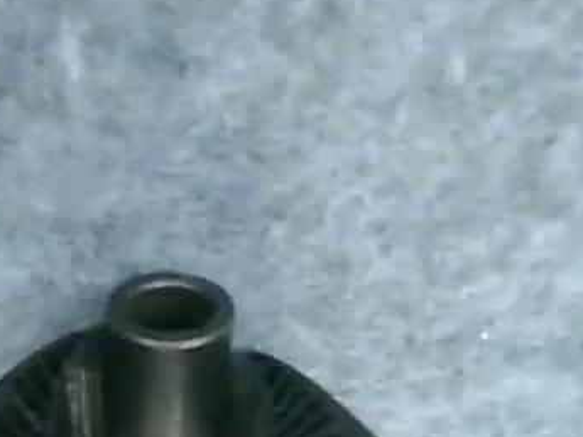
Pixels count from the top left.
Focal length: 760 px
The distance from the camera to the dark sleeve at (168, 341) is 97mm.
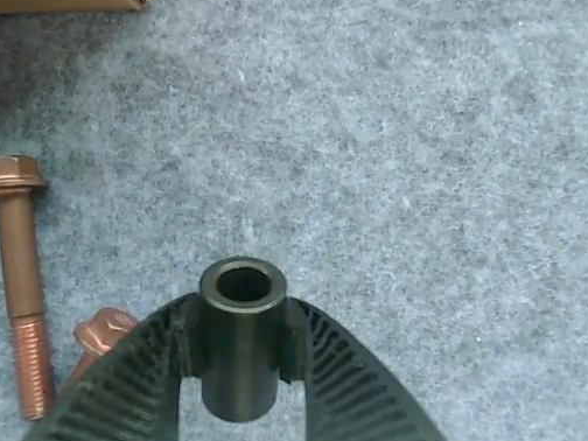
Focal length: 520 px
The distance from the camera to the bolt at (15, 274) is 150mm.
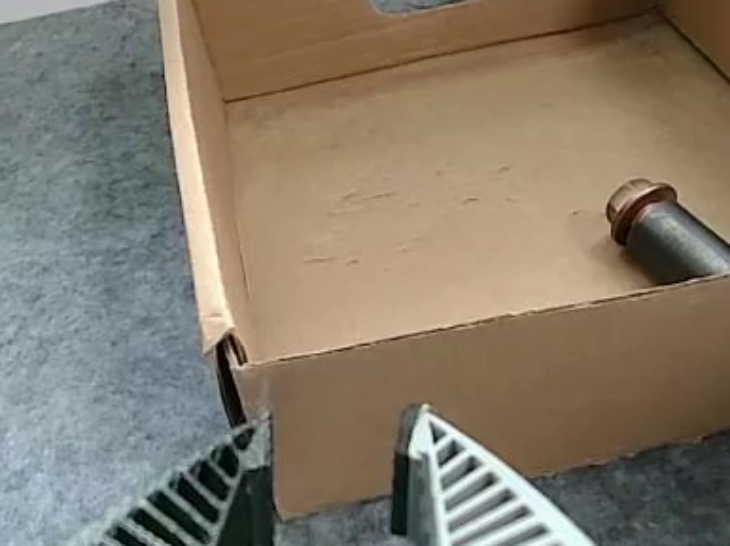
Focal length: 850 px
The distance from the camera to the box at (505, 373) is 164mm.
